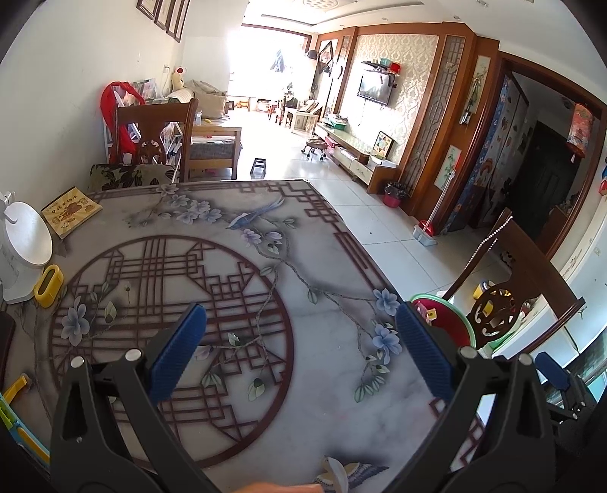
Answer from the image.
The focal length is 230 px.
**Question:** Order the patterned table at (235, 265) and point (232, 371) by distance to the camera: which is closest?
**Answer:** Looks like point (232, 371).

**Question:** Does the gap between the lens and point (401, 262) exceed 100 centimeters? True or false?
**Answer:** True.

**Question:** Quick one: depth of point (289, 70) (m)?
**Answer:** Close to 4.251 meters.

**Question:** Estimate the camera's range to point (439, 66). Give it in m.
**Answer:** Around 1.694 meters.

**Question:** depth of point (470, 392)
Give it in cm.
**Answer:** About 4.4 centimeters.

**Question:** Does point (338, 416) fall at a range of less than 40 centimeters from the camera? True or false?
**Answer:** True.

